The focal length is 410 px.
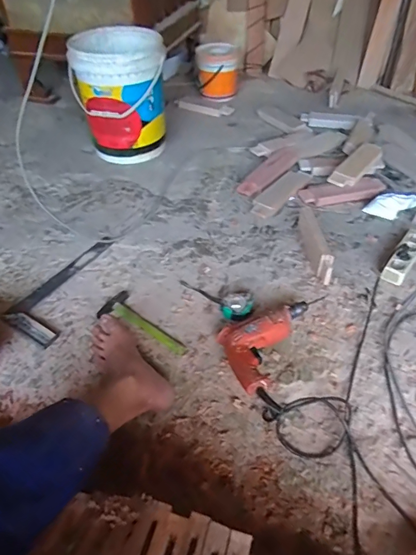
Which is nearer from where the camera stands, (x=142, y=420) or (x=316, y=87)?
(x=142, y=420)

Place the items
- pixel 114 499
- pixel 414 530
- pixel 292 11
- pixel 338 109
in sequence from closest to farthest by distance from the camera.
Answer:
1. pixel 114 499
2. pixel 414 530
3. pixel 338 109
4. pixel 292 11

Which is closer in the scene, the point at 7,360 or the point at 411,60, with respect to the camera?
the point at 7,360

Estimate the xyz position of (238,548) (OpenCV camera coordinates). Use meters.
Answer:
(0.039, 0.345, 0.518)

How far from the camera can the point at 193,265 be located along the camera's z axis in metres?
1.072

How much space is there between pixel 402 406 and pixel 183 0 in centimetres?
206.5

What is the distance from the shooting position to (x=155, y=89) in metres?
1.376

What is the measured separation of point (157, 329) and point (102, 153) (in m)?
0.830

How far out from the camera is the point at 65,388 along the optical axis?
32.84 inches

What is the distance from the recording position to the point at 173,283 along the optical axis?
3.371 ft

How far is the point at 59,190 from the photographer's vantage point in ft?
4.347

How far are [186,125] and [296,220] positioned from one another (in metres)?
0.770

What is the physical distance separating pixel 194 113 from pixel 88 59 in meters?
0.642

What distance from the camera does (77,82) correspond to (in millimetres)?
1338

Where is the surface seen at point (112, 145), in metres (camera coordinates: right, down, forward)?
(-0.338, -0.469, 1.440)

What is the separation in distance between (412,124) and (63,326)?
5.046ft

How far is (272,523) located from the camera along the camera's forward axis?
0.659 meters

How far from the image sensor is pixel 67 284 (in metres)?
1.033

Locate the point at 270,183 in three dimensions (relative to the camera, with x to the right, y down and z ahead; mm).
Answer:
(204, -305, 1320)

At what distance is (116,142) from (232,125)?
53.4 cm

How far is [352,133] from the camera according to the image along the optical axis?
1541 millimetres

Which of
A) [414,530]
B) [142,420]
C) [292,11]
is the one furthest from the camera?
[292,11]

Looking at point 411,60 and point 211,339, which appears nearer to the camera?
point 211,339
